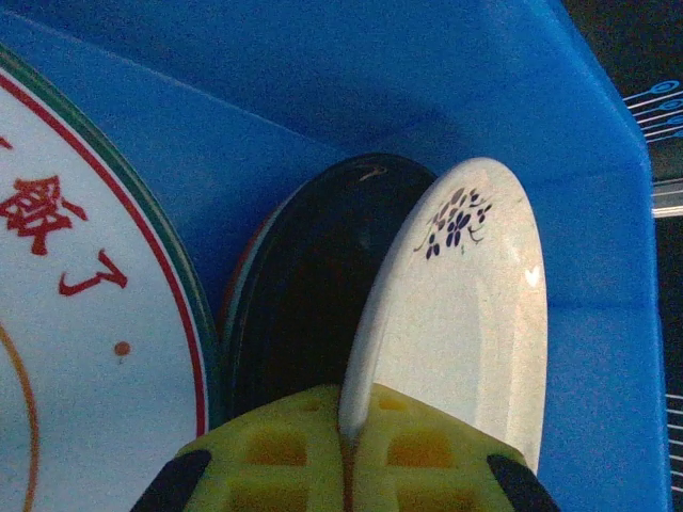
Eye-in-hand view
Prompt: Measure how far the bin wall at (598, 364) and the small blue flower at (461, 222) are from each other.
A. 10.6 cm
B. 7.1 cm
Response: A

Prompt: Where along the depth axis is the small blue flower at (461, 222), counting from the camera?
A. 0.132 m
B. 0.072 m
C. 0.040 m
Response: A

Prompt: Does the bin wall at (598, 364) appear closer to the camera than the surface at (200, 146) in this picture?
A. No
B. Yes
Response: A

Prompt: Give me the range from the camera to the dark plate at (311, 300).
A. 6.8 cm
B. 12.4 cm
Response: B

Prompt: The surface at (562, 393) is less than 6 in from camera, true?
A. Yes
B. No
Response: B

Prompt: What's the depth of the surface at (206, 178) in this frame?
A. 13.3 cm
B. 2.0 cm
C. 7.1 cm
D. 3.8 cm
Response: A

